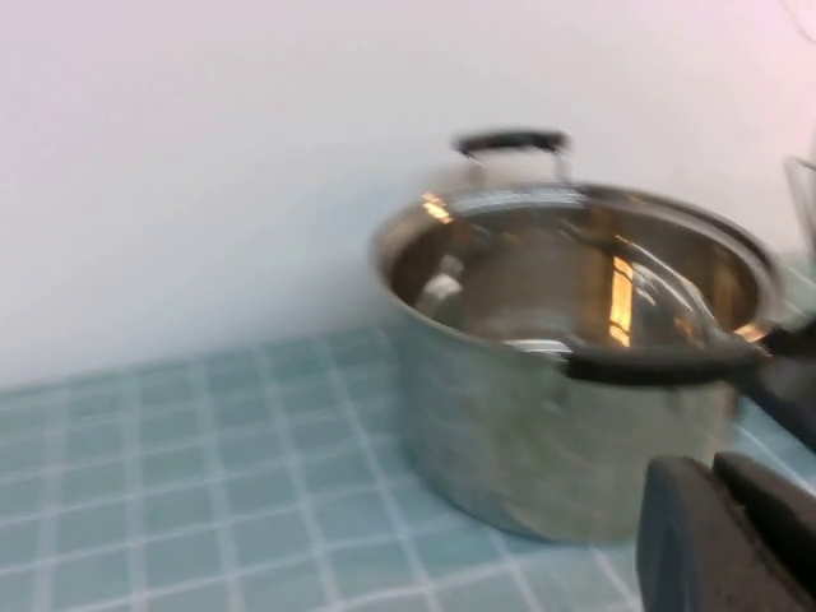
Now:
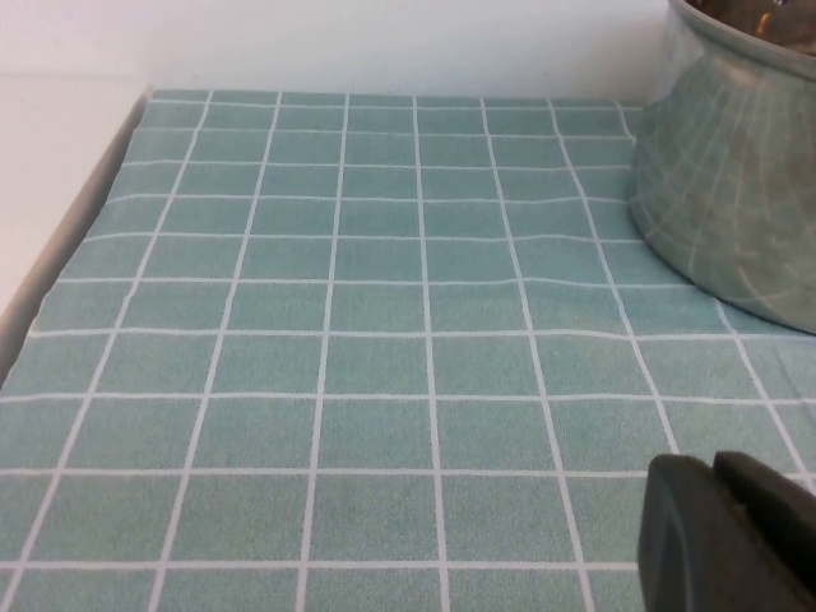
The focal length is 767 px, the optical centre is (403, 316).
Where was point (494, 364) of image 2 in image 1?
out of view
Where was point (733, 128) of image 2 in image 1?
[464, 397]
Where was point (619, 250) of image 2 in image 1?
[401, 492]
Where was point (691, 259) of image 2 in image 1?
[462, 495]
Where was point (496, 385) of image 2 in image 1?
out of view
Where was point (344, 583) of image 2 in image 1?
out of view
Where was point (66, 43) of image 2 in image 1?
out of view
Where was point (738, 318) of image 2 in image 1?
[511, 540]
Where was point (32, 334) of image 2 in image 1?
out of view
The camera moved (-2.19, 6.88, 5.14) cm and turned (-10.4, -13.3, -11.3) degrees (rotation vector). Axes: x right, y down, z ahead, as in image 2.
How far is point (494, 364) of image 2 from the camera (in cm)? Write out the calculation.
Match in image 1: out of view, so can't triangulate
Depth by eye ≈ 36.1 cm
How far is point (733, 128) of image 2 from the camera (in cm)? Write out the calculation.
Match in image 1: (464, 397)
Lens distortion: small
Corrected for the turn = (464, 397) rotated by (10.4, 13.3, 11.3) degrees = (644, 287)
Shift in y = 287 − 128 = 159 px
Pixels from centre = 287 − 316 = -29 px
Depth = (focal length × move down − pixels from centre × move ahead) / shift = (767 × 6.88 − (-29) × 5.14) / 159 = (5276.96 − (-149.06)) / 159 = 5426.02 / 159 = 34.1 cm
